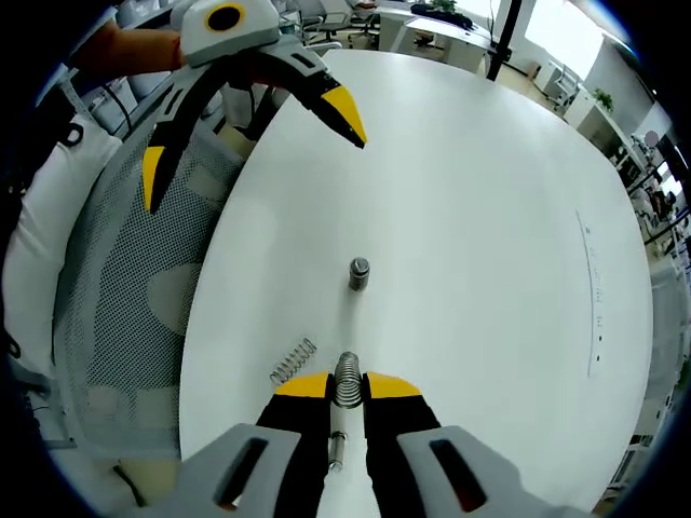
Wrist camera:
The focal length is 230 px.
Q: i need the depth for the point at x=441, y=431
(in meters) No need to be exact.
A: 0.05
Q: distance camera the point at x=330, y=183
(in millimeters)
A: 258
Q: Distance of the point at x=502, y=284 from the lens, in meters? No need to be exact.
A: 0.22
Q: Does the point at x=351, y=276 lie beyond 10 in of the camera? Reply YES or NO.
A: NO.
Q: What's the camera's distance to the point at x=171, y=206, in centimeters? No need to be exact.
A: 21
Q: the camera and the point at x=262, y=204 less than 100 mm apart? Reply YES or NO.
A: NO.
